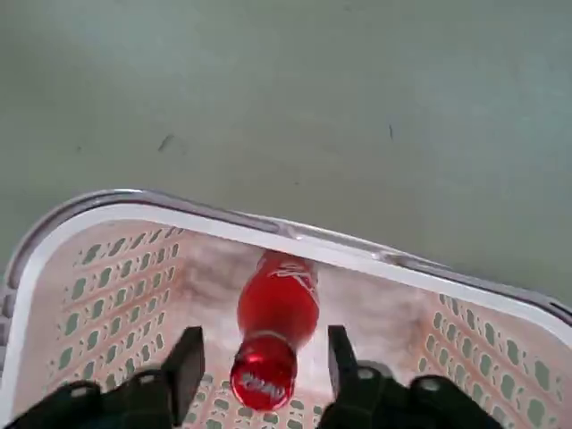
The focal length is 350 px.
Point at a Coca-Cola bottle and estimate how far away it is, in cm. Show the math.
Pixel: (273, 322)
Opposite edges: (238, 320), (305, 342)
Size in pixels = √((305 - 238)² + (342 - 320)²) = 71 px
Physical size ≈ 3.9 cm
Depth = focal length · physical size / size in pixels = 350 · 3.9 / 71 = 19.2 cm
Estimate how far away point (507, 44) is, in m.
0.283
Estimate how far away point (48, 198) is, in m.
0.345
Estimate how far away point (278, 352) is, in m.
0.154
